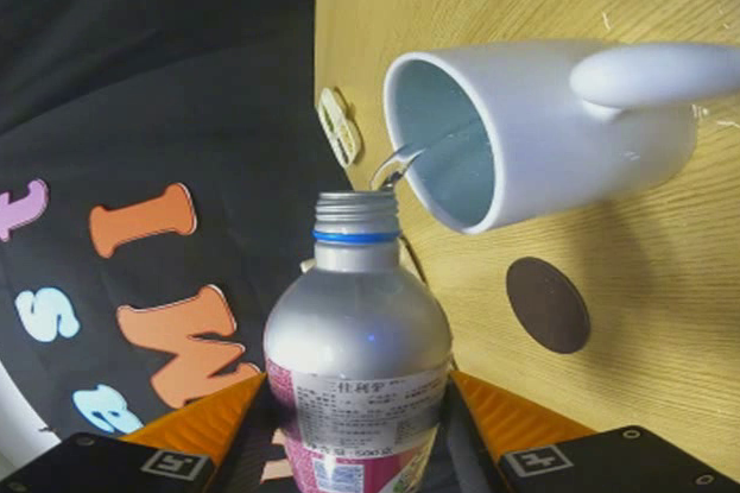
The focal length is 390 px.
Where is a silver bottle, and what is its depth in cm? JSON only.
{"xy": [353, 334], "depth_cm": 10.6}
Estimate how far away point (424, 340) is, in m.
0.111
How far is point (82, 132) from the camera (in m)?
0.888
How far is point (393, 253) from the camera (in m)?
0.121
